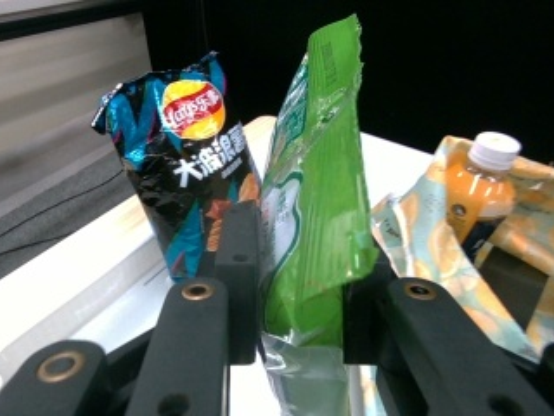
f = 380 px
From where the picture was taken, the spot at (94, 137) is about 1874 mm away.
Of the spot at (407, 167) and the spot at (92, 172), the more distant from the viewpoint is the spot at (92, 172).
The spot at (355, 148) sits 81 mm from the camera.
